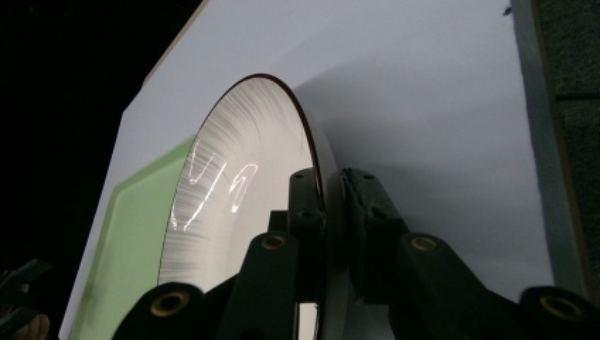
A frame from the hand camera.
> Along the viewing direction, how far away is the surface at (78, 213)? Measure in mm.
The surface at (78, 213) lies at roughly 1076 millimeters from the camera.
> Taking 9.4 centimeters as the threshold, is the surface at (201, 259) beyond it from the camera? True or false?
true
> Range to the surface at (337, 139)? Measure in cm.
From the viewpoint of this photo, the surface at (337, 139) is 15.6 centimeters away.
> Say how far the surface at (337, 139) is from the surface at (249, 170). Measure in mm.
The vector from the surface at (337, 139) to the surface at (249, 170) has a length of 69 millimeters.
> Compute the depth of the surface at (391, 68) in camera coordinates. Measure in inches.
The surface at (391, 68) has a depth from the camera of 5.6 inches.
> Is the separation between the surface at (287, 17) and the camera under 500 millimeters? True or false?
true
